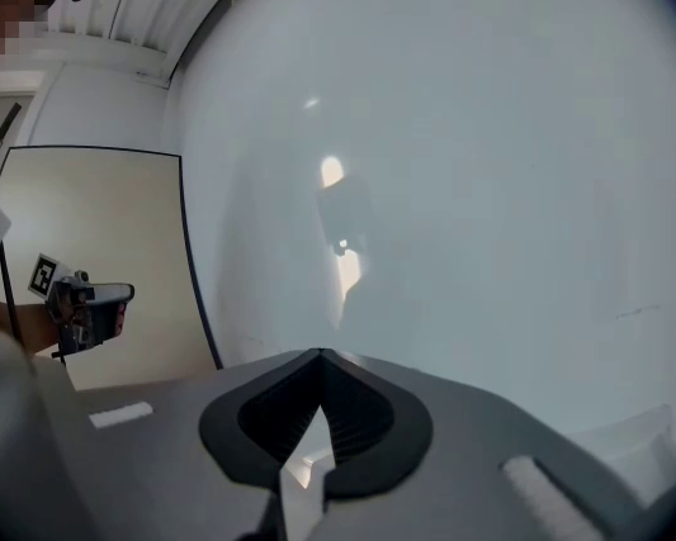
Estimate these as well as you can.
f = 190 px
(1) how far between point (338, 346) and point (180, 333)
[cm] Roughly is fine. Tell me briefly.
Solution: The distance is about 66 centimeters.
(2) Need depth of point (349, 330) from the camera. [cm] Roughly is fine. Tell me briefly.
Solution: Approximately 35 centimeters.
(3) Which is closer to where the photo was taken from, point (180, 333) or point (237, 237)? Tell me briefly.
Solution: point (237, 237)
